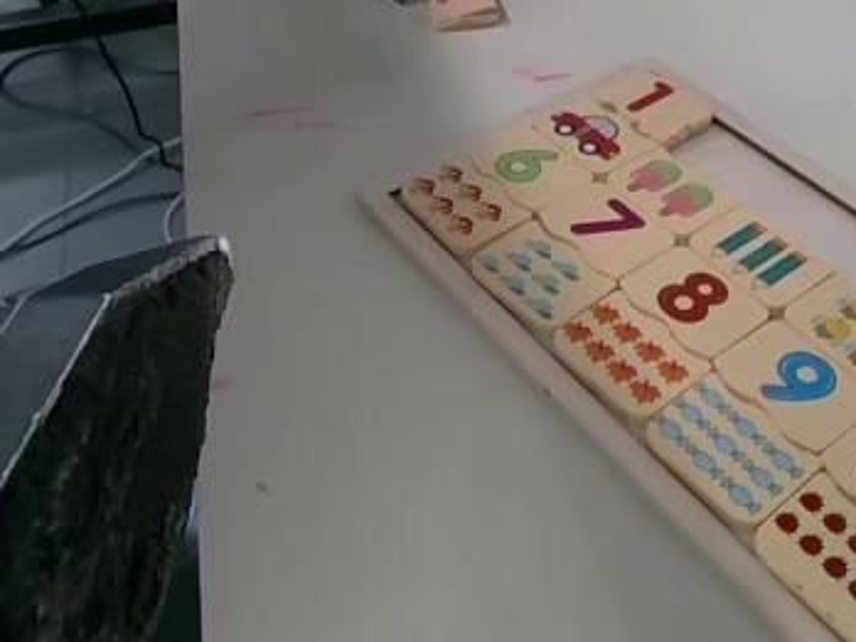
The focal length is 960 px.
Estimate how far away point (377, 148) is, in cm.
32.1
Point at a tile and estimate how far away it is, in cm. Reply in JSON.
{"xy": [776, 370], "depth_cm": 24.6}
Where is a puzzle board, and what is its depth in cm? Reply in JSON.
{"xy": [694, 291], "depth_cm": 26.7}
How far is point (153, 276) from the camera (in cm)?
8.3
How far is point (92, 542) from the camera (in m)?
0.07
